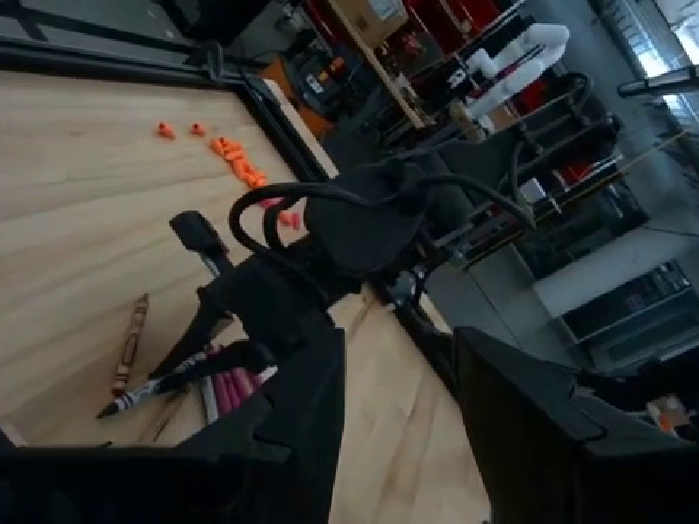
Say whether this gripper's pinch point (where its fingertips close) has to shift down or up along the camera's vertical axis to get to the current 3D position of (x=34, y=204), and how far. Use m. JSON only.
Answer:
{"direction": "up", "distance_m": 0.063}

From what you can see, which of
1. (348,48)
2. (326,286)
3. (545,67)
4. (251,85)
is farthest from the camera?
(348,48)

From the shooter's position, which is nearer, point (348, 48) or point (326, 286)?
point (326, 286)

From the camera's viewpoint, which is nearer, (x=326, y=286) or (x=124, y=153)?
(x=326, y=286)

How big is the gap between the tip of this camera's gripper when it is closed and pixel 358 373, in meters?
0.495

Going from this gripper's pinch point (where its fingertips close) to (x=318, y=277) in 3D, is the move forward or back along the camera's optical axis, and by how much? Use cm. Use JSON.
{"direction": "forward", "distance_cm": 22.9}

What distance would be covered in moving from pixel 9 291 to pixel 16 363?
0.050 m

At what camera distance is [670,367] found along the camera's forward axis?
25.79 inches

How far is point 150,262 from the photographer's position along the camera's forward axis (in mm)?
414

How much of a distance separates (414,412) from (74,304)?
1.490 ft

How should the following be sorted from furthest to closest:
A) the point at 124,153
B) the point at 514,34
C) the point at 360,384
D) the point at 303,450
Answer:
1. the point at 514,34
2. the point at 360,384
3. the point at 124,153
4. the point at 303,450

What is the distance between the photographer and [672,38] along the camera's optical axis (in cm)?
353.5

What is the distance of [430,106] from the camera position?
2.632m

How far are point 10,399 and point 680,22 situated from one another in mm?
4435

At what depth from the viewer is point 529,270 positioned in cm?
456.1

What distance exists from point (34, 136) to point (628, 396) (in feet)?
2.585

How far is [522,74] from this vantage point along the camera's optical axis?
7.277 feet

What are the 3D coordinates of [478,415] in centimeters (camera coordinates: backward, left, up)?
(-8.9, -2.5, -2.9)

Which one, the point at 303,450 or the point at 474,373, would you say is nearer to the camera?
the point at 303,450

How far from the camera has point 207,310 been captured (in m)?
0.339

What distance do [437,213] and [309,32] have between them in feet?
8.893

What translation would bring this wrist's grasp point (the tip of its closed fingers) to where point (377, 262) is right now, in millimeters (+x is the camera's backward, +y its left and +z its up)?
(-166, -4, 20)

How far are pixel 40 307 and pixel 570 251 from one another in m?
4.713

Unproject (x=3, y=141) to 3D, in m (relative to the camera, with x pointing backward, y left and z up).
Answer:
(-0.362, 0.262, 0.091)

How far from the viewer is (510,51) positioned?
7.390 feet

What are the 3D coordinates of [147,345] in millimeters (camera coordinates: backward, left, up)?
(-367, 156, -65)

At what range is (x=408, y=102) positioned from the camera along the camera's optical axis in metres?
2.524
